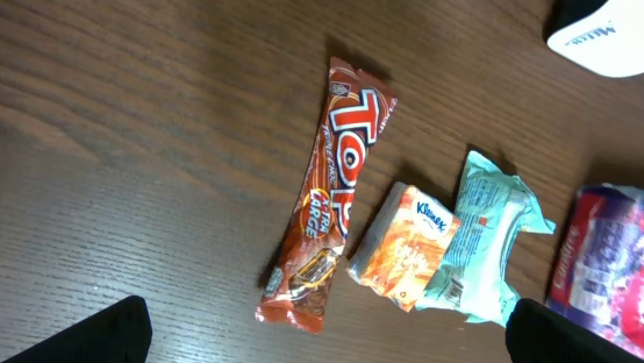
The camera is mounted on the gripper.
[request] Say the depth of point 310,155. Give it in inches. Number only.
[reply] 10.0
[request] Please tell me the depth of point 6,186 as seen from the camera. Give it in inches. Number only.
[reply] 8.2
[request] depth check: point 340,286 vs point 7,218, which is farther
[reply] point 340,286
